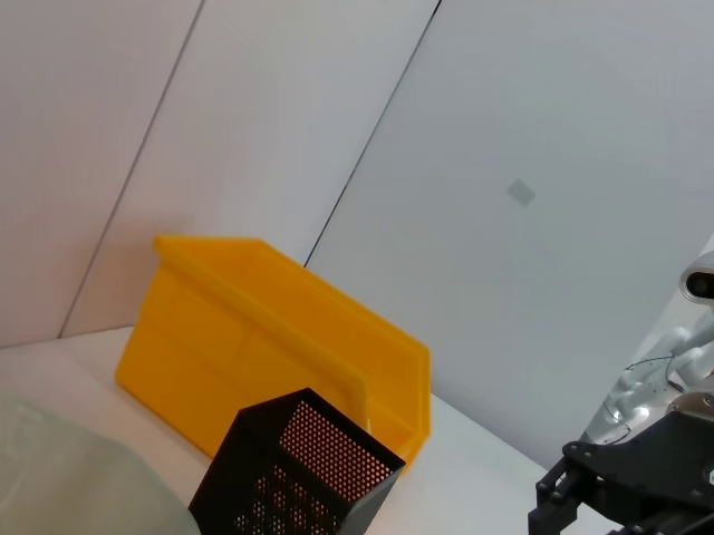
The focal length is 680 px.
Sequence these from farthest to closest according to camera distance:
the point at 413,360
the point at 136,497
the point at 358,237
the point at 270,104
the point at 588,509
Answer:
the point at 358,237
the point at 588,509
the point at 270,104
the point at 413,360
the point at 136,497

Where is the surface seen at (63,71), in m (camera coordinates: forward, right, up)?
(0.404, -0.169, 0.117)

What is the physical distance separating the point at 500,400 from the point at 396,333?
340 mm

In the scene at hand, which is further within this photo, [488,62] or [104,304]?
[488,62]

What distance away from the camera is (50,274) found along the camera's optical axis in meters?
0.49

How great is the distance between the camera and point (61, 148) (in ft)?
1.43

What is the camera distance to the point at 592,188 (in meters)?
0.78

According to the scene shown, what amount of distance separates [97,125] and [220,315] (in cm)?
14.9

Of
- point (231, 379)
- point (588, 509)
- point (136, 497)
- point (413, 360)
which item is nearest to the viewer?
point (136, 497)

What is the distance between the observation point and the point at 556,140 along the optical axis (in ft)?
2.57

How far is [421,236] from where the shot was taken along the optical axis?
2.768 feet

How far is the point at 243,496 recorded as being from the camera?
0.33 m

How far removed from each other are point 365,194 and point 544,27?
0.28 m

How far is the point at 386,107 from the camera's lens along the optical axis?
841 millimetres

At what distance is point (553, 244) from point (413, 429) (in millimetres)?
357

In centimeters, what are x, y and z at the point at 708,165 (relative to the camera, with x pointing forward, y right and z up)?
(73.8, 38.6, 11.3)

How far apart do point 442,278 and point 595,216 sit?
0.19 m

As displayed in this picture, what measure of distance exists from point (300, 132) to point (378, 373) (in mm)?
271

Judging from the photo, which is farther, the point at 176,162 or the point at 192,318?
the point at 176,162

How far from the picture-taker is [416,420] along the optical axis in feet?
1.76

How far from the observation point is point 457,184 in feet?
2.70

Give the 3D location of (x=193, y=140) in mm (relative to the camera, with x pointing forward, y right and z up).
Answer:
(543, -124, 103)

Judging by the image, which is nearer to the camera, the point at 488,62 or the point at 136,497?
the point at 136,497
